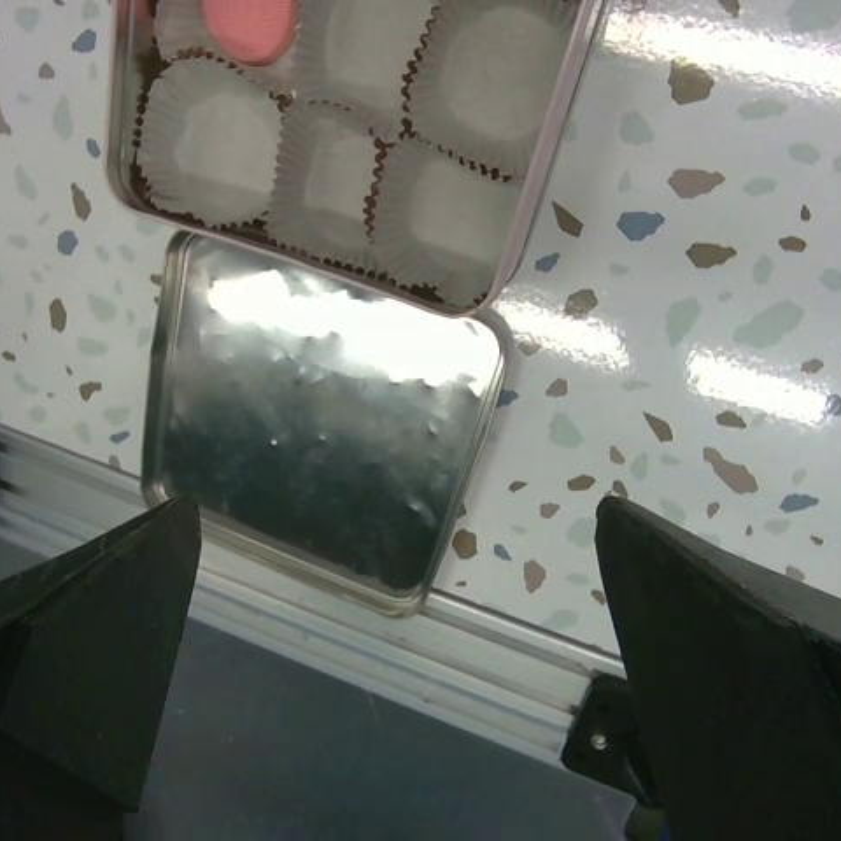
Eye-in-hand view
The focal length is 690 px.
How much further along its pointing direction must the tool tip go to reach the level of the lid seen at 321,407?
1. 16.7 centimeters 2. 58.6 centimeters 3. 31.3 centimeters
1
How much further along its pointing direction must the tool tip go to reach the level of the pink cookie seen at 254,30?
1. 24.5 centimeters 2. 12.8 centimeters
1
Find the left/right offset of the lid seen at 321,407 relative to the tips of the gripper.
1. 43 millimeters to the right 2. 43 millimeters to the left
2
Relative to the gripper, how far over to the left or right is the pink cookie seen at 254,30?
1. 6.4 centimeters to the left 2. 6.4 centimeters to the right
1
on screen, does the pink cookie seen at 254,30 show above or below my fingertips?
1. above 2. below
1
